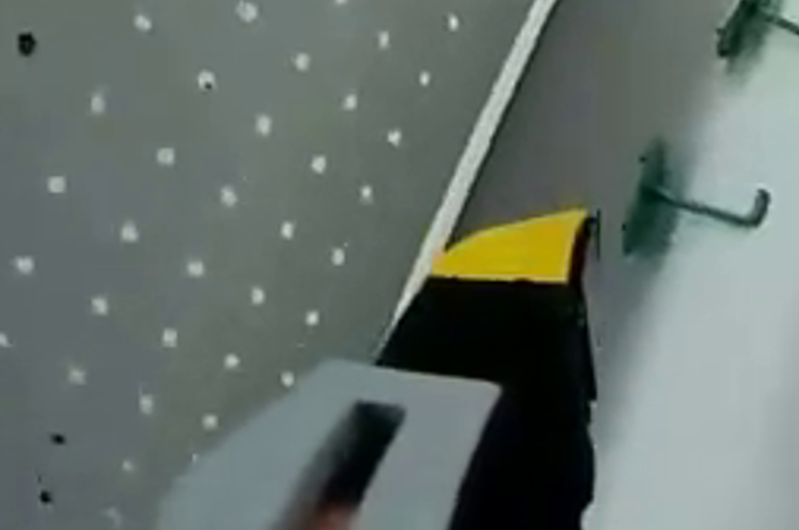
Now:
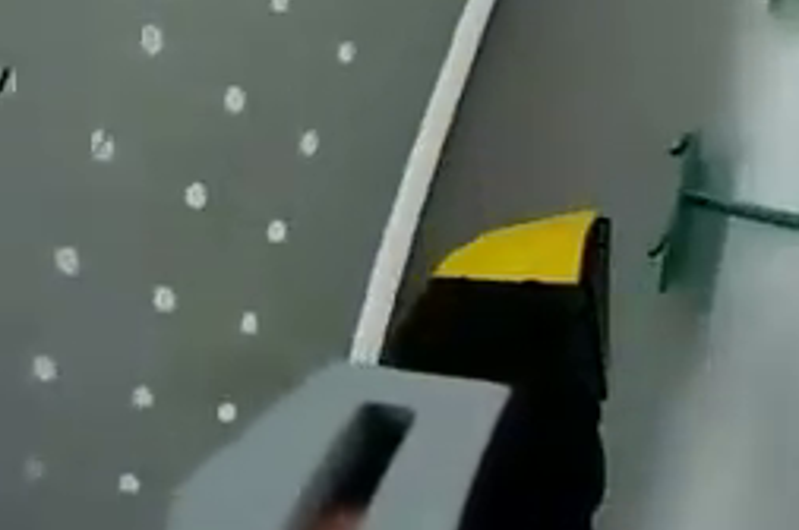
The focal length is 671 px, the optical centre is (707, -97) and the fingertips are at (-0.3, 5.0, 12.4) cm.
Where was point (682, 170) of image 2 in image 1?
[644, 170]
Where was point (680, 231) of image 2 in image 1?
[642, 221]
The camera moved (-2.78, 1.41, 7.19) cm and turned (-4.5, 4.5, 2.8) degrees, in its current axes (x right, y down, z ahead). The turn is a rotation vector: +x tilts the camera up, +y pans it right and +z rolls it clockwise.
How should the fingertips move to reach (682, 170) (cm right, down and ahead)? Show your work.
Same point in image 1: (644, 170)
Lens distortion: significant, but it mostly cancels in the depth
Without the rotation = (644, 170) rotated by (4.5, -4.5, -2.8) degrees = (605, 117)
Shift in x = 605 - 682 = -77 px
Pixels from centre = 605 - 707 = -102 px
Depth = (focal length · move right - pixels from centre · move ahead) / shift = (671 · (-2.78) - (-102) · 7.19) / (-77) = (-1865.38 - (-733.38)) / (-77) = -1132 / (-77) = 14.7 cm
Right of the camera ≈ -0.6 cm
Down from the camera ≈ 6.2 cm
Offset = (right, down, depth) - fingertips = (-0.6, 6.2, 14.7) - (-0.3, 5.0, 12.4) = (-0.3, 1.2, 2.3) cm
Between the fingers? no
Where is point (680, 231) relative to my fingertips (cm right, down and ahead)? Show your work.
Same point in image 1: (642, 221)
Lens distortion: significant, but it mostly cancels in the depth
Without the rotation = (642, 221) rotated by (4.5, -4.5, -2.8) degrees = (605, 165)
Shift in x = 605 - 680 = -75 px
Pixels from centre = 605 - 707 = -102 px
Depth = (focal length · move right - pixels from centre · move ahead) / shift = (671 · (-2.78) - (-102) · 7.19) / (-75) = (-1865.38 - (-733.38)) / (-75) = -1132 / (-75) = 15.1 cm
Right of the camera ≈ -0.7 cm
Down from the camera ≈ 8.0 cm
Offset = (right, down, depth) - fingertips = (-0.7, 8.0, 15.1) - (-0.3, 5.0, 12.4) = (-0.4, 3.0, 2.7) cm
Between the fingers? no
